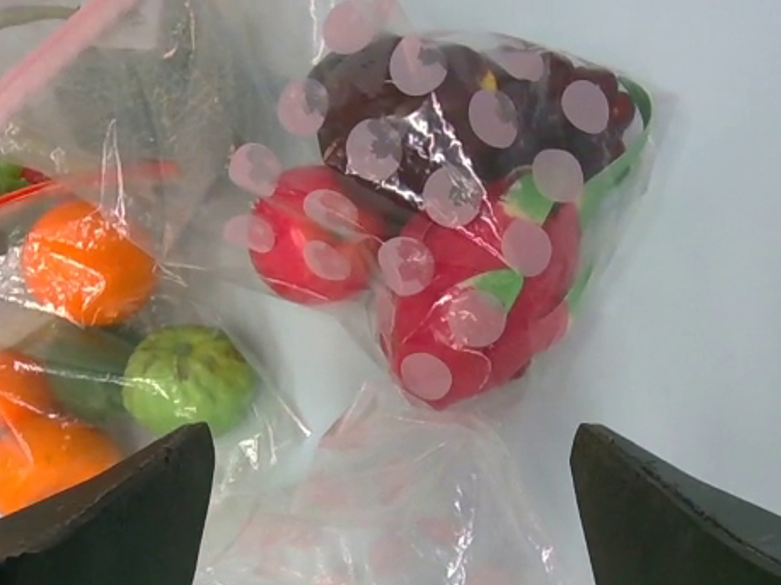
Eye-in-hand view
**Question:** How far should the end effector advance along its axis to be level with the pink zip strip in inches? Tell me briefly.
**Answer:** 9.2 inches from the fingertips.

**Question:** Would you say the pink zip strip is left or right of the gripper? Tell me briefly.
**Answer:** I'm going with left.

